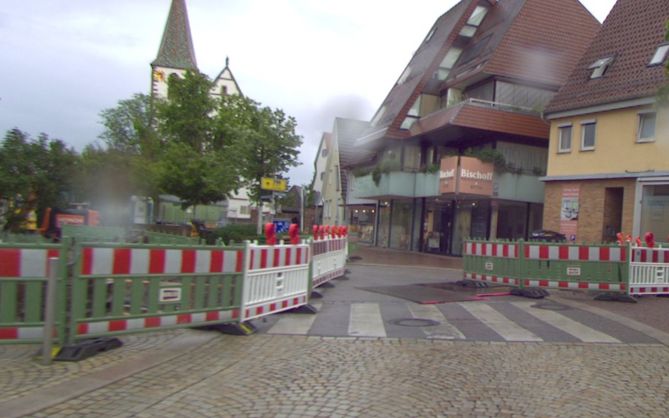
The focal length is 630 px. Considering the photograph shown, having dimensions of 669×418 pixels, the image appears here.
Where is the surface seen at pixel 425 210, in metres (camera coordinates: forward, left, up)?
(36.01, -5.35, -0.07)

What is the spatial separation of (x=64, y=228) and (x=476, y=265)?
1159 centimetres

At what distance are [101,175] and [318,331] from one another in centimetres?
3828

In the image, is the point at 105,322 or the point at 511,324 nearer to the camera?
the point at 105,322

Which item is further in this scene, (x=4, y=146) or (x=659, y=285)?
(x=4, y=146)

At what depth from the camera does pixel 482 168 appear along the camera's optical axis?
28362 mm

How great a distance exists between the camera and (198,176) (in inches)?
1322

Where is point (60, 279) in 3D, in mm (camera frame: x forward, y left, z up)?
(6985, 2798, -710)

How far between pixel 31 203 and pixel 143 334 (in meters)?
13.5

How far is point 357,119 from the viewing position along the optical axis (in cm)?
5347

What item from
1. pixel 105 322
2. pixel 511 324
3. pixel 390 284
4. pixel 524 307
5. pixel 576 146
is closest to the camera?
pixel 105 322

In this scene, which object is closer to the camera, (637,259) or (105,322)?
(105,322)

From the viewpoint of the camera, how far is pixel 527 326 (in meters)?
8.32

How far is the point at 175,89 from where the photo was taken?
1964 inches

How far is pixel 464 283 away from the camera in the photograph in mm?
14304

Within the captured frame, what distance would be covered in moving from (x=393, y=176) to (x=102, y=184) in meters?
19.4

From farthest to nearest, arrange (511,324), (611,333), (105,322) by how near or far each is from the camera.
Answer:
(511,324) → (611,333) → (105,322)

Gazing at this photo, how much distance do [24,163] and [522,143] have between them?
2163cm

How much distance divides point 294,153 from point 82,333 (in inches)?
995

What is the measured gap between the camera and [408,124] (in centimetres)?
3462

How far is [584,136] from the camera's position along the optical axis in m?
24.4

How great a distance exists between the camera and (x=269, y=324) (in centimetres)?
865

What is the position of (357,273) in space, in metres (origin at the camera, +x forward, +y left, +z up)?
(18.17, -0.70, -1.80)
